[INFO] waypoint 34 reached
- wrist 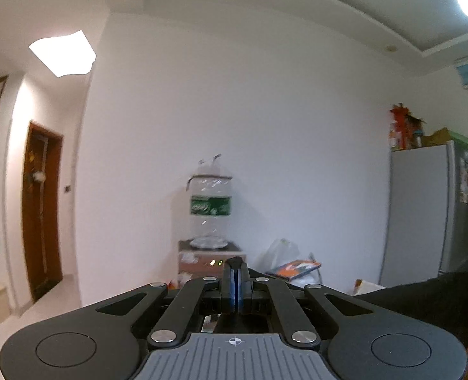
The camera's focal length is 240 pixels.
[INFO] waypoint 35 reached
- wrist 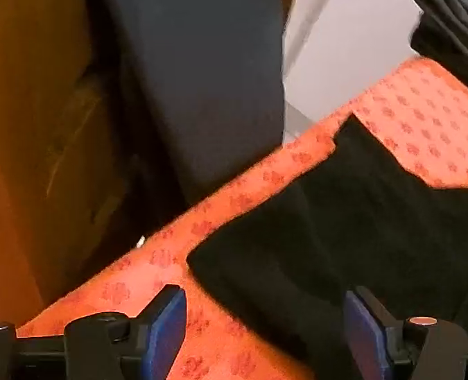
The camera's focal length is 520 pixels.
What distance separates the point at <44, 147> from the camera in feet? 0.7 feet
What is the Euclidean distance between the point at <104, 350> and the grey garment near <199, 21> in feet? 0.7 feet
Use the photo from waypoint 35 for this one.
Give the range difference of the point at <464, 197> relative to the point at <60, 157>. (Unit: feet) 0.2 feet
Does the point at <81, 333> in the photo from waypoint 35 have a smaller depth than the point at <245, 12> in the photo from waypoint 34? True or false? true
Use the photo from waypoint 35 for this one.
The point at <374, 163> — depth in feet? 1.0 feet
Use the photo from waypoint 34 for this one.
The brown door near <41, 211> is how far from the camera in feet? 8.5 feet
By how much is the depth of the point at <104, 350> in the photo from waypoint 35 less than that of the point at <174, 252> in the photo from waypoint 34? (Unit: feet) 3.3 feet
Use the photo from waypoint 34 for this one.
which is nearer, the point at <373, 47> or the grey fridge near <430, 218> the grey fridge near <430, 218>
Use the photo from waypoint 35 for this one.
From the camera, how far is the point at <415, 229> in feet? 0.9 feet
